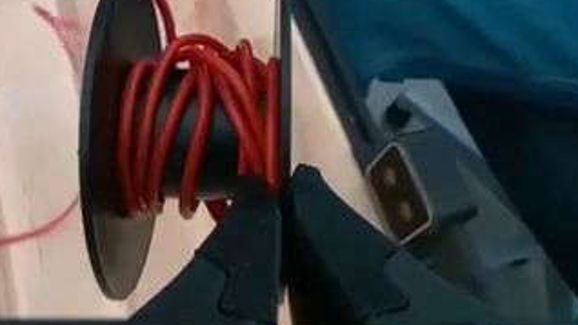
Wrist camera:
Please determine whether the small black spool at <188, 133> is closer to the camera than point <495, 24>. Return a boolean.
True
